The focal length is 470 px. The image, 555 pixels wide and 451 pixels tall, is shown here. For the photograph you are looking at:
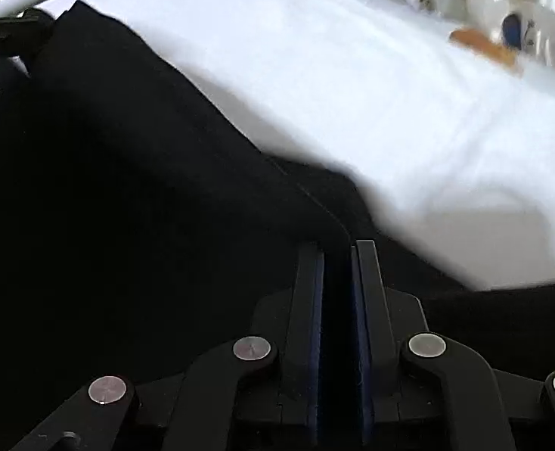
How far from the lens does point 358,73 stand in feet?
1.05

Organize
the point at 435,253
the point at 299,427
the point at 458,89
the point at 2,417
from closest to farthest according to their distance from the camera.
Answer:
the point at 299,427 < the point at 2,417 < the point at 435,253 < the point at 458,89

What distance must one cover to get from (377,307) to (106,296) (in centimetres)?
15.9

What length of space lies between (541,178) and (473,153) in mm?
47

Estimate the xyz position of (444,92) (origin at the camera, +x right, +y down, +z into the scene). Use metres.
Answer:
(0.120, -0.093, 0.309)

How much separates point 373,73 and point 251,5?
137mm

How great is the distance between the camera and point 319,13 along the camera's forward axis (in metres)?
0.37

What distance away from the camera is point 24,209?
23.7 cm

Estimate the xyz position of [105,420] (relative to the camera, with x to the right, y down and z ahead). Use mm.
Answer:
(-28, 32, 67)

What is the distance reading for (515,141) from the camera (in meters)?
0.28

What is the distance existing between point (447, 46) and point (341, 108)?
128 mm

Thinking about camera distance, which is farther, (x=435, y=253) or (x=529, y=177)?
(x=529, y=177)

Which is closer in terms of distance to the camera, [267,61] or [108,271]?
[108,271]

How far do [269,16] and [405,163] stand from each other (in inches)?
7.47

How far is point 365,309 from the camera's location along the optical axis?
0.299ft

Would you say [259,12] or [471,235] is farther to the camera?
[259,12]

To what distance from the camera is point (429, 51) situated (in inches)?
13.38

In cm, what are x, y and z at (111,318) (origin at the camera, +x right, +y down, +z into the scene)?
(-7.7, 4.5, 20.6)

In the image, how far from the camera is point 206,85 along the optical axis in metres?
0.31

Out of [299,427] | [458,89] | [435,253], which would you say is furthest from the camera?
[458,89]

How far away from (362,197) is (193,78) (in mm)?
153

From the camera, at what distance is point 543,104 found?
30.2 cm

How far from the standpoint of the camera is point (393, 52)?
0.34m
